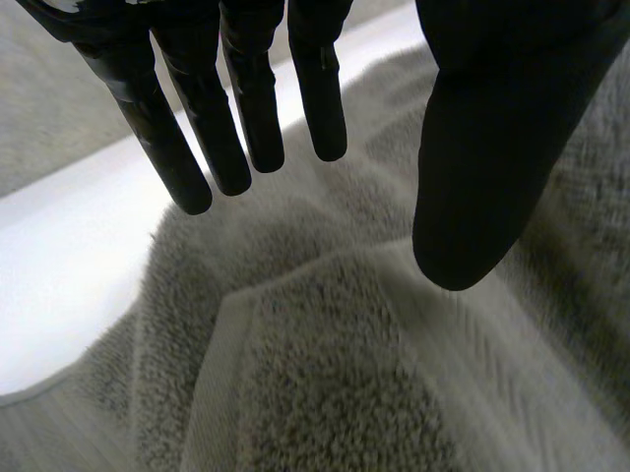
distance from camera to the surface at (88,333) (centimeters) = 27.4
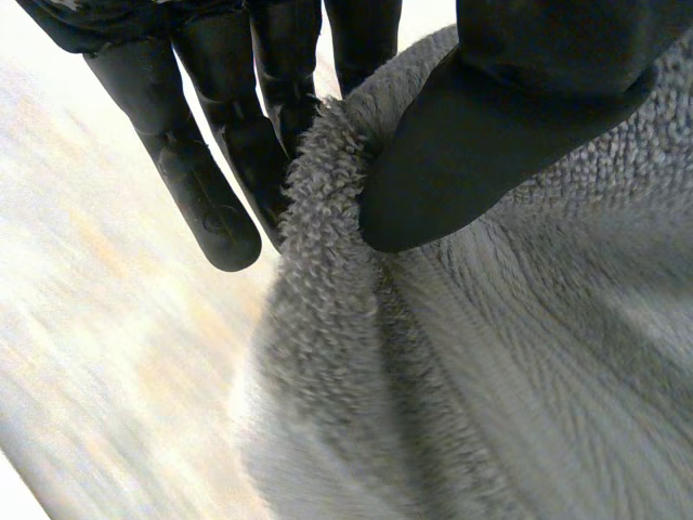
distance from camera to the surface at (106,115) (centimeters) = 52.6
